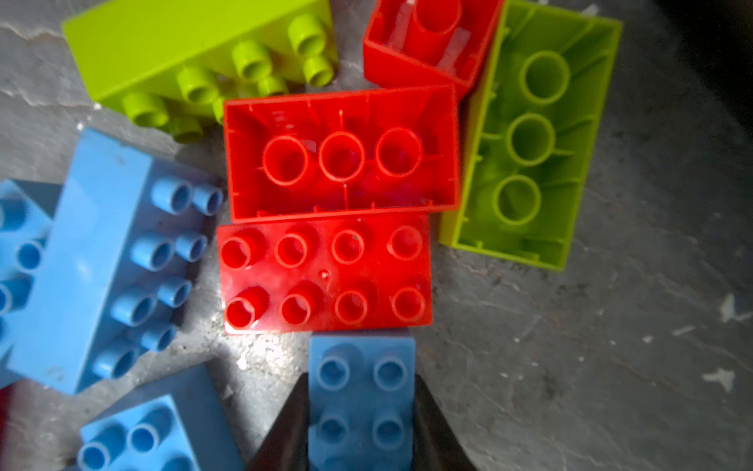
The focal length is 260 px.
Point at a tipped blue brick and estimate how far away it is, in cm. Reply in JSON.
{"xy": [102, 261], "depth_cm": 6.8}
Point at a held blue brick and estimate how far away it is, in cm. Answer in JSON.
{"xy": [361, 403], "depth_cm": 7.9}
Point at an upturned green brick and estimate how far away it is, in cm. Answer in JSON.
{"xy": [529, 138], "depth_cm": 7.6}
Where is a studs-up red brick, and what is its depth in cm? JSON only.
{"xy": [325, 273], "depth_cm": 7.9}
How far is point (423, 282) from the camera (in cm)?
7.8
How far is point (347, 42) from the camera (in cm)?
9.2
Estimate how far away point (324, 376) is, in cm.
7.8
